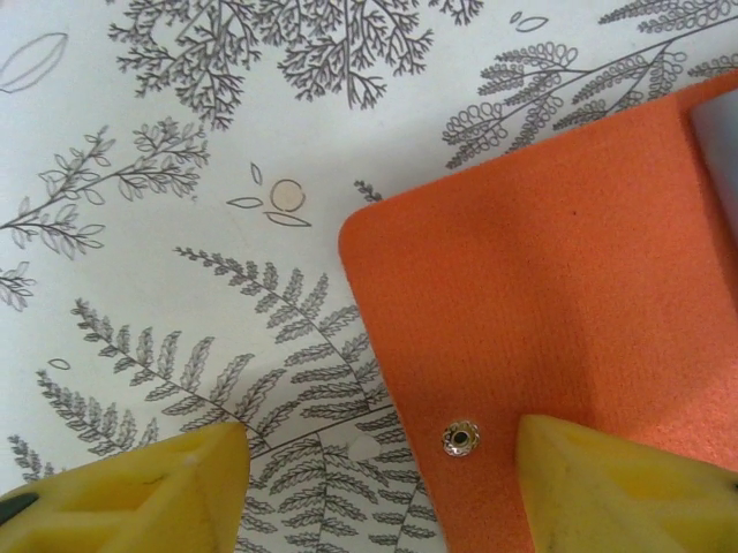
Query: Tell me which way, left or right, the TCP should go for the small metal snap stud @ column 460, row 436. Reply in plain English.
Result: Right for the small metal snap stud @ column 460, row 436.
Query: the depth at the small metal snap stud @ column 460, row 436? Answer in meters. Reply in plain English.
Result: Close to 0.091 m.
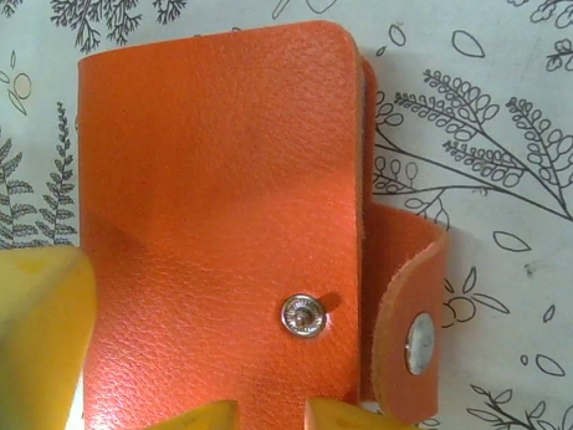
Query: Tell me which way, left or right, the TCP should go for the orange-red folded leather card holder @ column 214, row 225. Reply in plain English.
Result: Left for the orange-red folded leather card holder @ column 214, row 225.
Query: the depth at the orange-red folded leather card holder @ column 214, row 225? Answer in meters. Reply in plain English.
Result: Close to 0.095 m.
